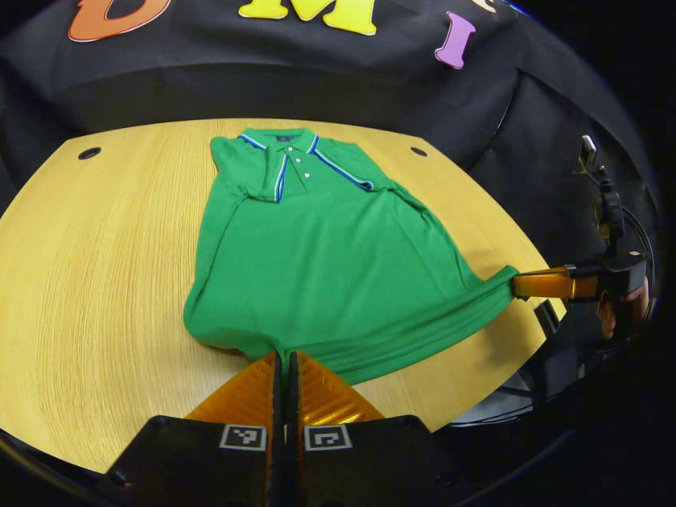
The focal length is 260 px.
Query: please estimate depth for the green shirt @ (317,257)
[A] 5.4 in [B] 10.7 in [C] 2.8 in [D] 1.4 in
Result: B
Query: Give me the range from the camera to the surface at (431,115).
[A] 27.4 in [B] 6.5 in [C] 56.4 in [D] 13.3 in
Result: A
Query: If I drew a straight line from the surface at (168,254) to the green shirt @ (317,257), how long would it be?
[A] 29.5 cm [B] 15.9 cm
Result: B
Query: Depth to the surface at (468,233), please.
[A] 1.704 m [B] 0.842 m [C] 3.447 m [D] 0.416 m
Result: D
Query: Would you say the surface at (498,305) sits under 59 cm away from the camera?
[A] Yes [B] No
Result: A
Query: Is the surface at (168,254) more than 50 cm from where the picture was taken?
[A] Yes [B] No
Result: B
